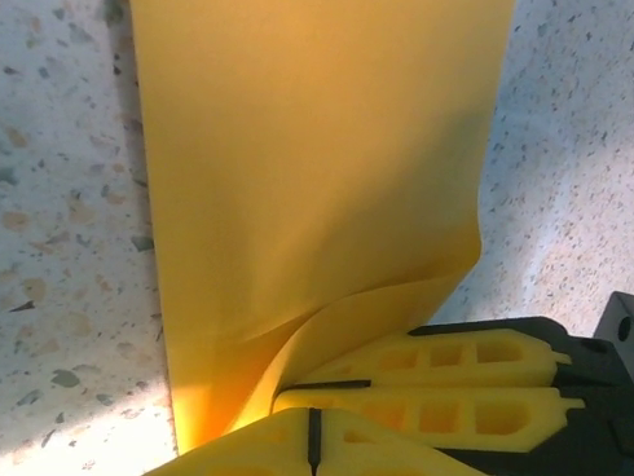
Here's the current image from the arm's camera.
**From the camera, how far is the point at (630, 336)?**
Around 0.123 meters

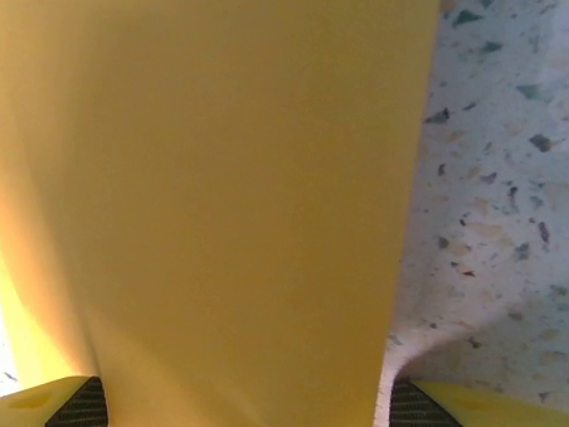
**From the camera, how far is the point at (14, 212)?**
Around 0.096 meters

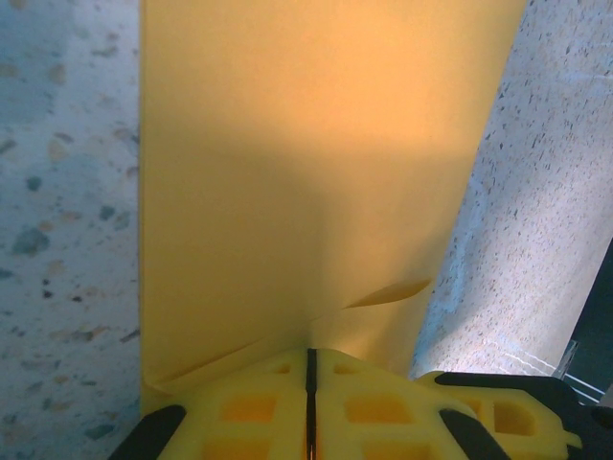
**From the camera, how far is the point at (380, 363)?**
Around 0.122 meters

